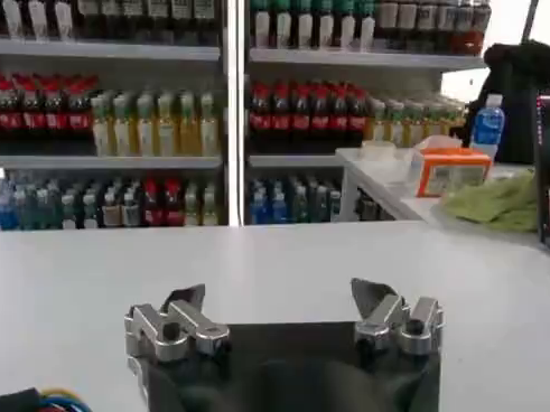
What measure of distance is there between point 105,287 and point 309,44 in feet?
3.693

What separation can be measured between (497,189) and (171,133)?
1009 mm

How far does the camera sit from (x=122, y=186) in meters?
1.445

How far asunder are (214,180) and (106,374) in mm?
1235

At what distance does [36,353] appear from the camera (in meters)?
0.338

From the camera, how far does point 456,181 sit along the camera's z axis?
2.602 feet

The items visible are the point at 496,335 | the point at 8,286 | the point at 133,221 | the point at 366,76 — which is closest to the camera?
the point at 496,335

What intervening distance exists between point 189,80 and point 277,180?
0.568 meters

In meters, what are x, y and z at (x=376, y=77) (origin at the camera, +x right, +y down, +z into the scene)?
(0.455, -0.572, 1.664)

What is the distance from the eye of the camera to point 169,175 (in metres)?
1.475

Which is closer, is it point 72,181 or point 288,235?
point 288,235

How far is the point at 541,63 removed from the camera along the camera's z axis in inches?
46.46

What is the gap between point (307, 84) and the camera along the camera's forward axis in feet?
4.606

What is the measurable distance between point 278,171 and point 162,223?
520 mm

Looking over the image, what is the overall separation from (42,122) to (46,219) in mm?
345

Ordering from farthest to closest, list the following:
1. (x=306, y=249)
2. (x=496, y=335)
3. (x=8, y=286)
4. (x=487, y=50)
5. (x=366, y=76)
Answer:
(x=366, y=76), (x=487, y=50), (x=306, y=249), (x=8, y=286), (x=496, y=335)

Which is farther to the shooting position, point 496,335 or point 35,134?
point 35,134

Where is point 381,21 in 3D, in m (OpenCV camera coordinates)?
(0.369, -0.638, 1.291)

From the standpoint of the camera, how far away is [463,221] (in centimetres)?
68.2

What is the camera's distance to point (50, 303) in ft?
1.336

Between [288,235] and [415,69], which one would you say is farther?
[415,69]

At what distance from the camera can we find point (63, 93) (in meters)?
1.227

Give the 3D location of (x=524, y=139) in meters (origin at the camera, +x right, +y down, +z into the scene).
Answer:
(0.733, -0.195, 1.087)
